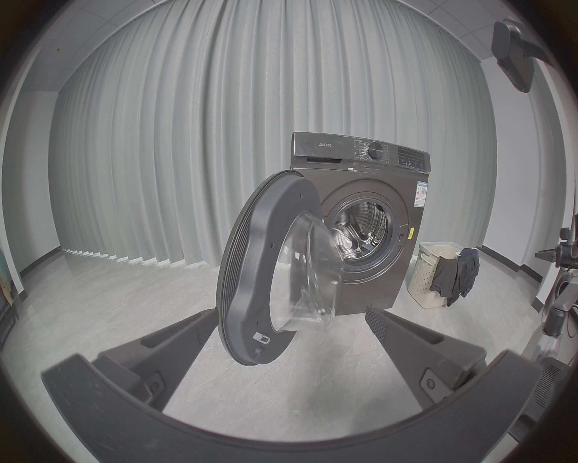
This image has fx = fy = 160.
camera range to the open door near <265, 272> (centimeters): 21.7
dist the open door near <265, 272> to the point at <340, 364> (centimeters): 62.3
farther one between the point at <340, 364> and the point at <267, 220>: point at <340, 364>
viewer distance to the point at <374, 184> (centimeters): 53.2
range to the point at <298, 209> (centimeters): 30.2
